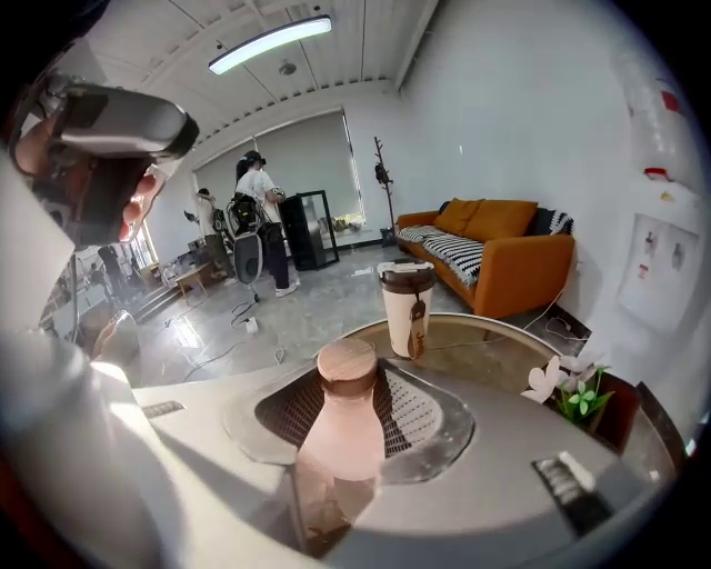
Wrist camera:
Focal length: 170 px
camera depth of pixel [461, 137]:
120.1 cm.
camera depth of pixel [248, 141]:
238.1 cm.
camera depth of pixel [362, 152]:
243.6 cm.
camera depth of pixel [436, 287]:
133.3 cm.
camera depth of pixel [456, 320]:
38.2 cm.
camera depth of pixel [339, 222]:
293.1 cm.
